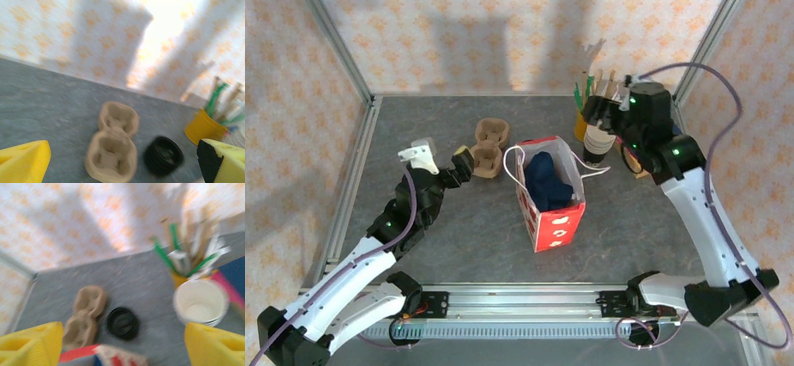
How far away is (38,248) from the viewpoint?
2.290 feet

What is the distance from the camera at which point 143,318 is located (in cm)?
46.9

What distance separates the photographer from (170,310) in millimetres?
450

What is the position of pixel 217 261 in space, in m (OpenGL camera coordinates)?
(0.297, 0.039, -0.474)

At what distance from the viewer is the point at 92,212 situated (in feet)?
1.70

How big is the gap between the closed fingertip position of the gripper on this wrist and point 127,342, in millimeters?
396

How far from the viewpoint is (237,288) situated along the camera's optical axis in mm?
349

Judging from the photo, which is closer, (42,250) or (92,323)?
(92,323)

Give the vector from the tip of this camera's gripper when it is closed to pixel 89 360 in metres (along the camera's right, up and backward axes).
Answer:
(-0.049, -0.089, -0.116)

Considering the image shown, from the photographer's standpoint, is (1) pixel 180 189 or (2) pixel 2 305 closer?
(1) pixel 180 189

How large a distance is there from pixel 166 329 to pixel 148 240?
0.35 m

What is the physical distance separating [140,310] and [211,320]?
9.93 inches

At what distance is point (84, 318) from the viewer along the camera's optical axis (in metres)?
0.48

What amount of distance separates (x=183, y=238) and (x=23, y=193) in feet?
1.68

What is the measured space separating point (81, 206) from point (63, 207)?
6.4 centimetres

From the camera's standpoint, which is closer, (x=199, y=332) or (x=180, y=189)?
(x=199, y=332)

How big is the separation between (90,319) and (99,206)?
1.225 feet

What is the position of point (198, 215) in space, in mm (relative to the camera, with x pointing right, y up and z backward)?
(250, 194, -499)

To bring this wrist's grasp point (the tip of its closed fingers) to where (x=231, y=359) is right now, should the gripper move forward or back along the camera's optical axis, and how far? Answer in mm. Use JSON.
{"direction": "back", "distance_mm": 38}

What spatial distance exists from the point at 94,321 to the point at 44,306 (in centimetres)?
33.7

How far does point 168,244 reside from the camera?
59.4cm

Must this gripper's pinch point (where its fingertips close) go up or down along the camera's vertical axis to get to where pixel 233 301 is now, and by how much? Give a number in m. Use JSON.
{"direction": "down", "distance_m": 0.031}

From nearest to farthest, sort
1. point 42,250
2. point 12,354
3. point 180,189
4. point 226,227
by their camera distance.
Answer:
point 12,354
point 180,189
point 226,227
point 42,250

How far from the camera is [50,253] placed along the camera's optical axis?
0.72 metres

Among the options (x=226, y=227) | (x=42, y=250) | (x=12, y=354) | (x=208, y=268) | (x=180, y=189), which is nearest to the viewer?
(x=12, y=354)

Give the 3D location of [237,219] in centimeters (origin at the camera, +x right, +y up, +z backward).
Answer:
(38.3, 18.1, -49.8)

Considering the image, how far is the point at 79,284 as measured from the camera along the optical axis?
2.192 feet
